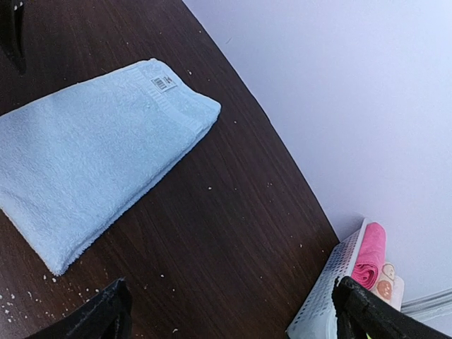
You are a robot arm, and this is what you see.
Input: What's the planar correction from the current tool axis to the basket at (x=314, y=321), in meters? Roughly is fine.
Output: right 0.12m, down 0.22m
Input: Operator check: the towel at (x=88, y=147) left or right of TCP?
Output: left
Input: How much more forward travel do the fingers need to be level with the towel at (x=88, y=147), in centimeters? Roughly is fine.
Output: 17cm
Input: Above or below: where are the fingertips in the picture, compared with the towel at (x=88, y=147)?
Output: below
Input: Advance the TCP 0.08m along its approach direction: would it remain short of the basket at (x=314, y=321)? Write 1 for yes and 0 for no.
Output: 1
